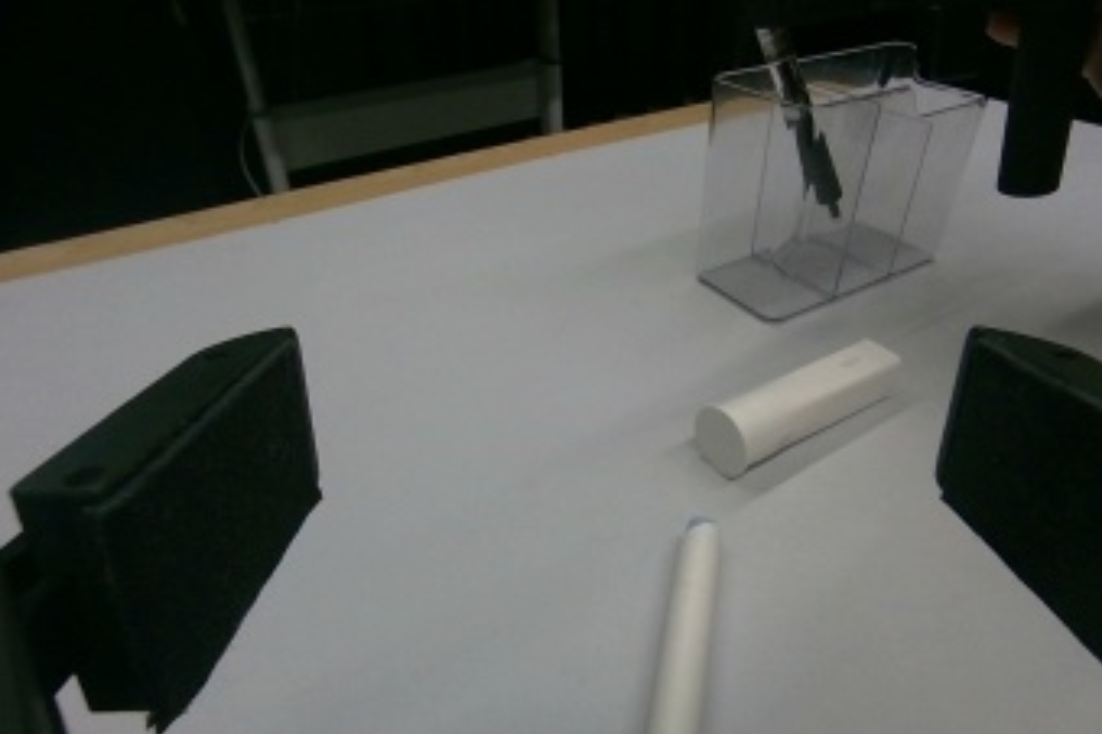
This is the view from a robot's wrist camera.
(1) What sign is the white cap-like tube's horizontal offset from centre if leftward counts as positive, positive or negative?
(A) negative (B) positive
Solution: (A)
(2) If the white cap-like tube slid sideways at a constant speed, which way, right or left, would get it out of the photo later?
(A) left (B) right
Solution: (A)
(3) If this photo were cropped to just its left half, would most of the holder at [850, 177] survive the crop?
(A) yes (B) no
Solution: (B)
